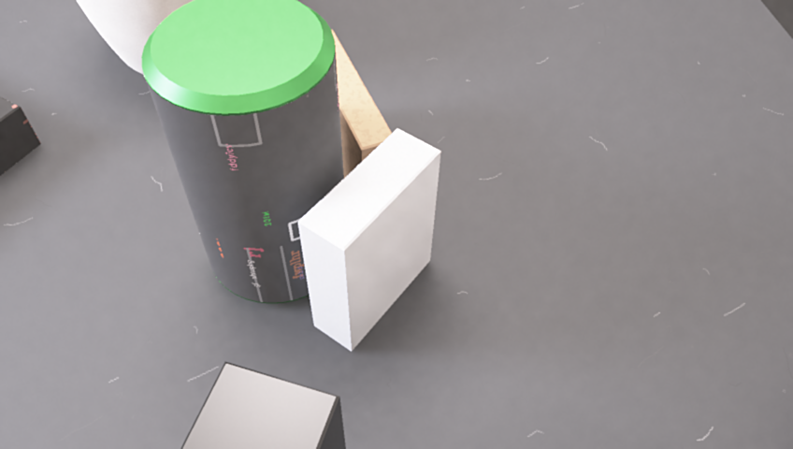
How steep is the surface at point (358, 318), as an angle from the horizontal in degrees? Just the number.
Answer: 90
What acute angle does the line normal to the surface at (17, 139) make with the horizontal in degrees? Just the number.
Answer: 0
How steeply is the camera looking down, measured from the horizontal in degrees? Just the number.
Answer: 52
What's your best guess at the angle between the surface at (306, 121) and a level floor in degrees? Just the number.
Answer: 90
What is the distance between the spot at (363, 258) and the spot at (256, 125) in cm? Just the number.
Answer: 6
